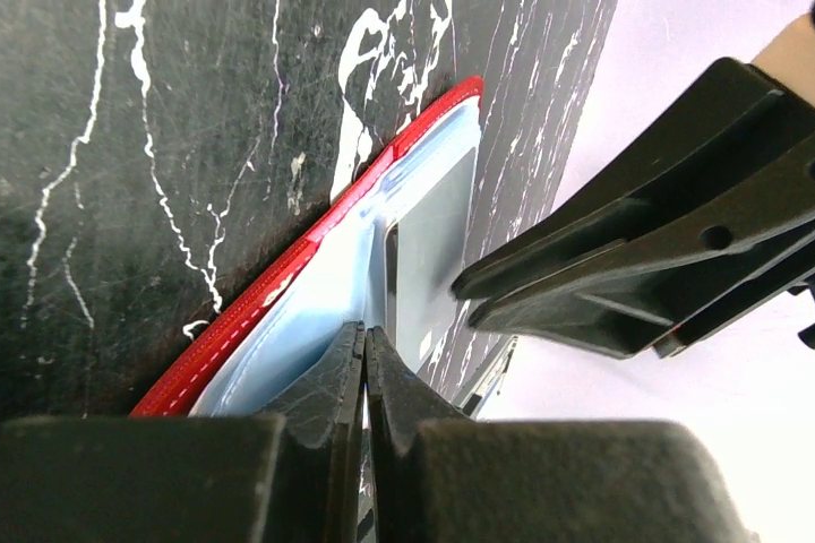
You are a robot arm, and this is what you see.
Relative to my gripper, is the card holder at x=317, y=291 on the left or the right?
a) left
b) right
a)
